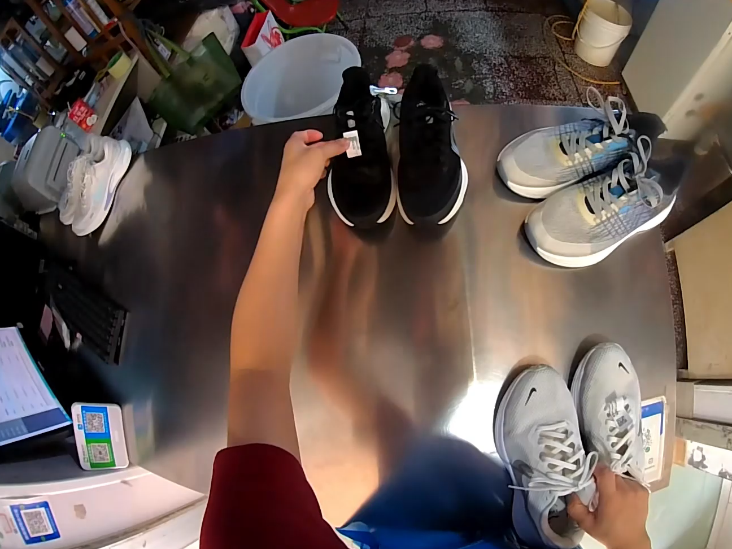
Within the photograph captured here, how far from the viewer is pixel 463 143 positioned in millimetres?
1599

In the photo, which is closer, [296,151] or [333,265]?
[296,151]

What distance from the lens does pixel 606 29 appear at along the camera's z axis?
4.188ft

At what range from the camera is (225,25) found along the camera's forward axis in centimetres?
123.9

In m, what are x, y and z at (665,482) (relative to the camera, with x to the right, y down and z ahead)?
(0.459, 0.368, 0.330)

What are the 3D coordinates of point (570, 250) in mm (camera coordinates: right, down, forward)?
(281, -28, 423)

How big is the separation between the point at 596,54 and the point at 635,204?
6.191 ft

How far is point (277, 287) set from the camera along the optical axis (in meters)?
0.386

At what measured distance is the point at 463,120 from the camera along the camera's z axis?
63.55 inches

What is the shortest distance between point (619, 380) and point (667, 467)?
234mm

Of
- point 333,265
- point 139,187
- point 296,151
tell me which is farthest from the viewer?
point 139,187

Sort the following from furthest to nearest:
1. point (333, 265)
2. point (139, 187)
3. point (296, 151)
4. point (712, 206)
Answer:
point (712, 206)
point (139, 187)
point (333, 265)
point (296, 151)

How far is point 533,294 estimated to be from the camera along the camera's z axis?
1642 mm

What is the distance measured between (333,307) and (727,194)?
1.809 metres

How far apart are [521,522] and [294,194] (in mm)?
514

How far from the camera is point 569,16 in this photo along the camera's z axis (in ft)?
5.508

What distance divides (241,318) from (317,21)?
76.45 inches

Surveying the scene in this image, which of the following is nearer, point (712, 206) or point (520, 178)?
point (520, 178)

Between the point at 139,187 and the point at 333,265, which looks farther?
the point at 139,187

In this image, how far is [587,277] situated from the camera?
1.521 metres

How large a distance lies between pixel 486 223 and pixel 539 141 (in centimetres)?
126.0

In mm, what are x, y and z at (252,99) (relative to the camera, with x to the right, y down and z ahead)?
(-503, -714, 1283)

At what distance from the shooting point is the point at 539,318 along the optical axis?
1.576 meters
